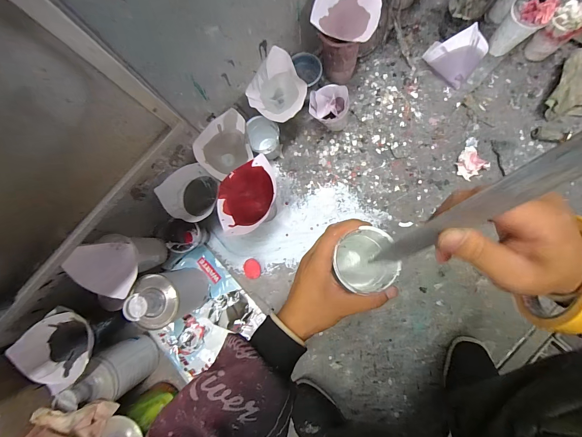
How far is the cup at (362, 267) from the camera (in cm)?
34.7
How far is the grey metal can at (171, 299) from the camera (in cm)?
55.6
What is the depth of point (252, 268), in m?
0.62
